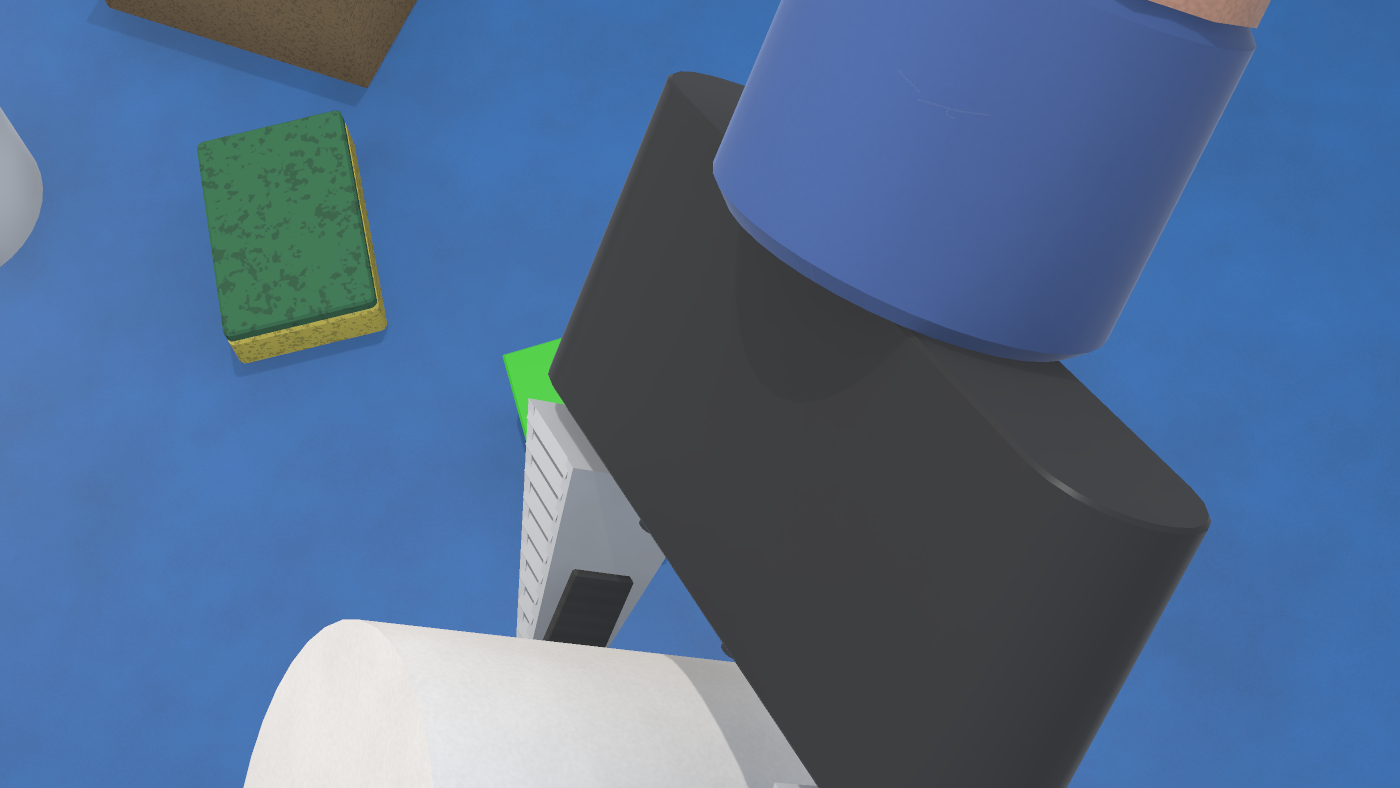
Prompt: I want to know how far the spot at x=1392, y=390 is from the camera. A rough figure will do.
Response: Approximately 80 cm.

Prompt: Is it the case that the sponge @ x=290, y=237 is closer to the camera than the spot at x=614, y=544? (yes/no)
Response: No

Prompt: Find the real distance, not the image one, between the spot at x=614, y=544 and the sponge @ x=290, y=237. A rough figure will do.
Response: Approximately 48 cm.

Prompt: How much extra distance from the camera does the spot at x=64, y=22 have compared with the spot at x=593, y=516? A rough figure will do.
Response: 54 cm farther.

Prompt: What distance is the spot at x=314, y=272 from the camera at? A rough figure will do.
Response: About 83 cm from the camera.

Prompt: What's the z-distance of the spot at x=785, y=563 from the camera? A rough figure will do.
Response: Estimated at 32 cm.

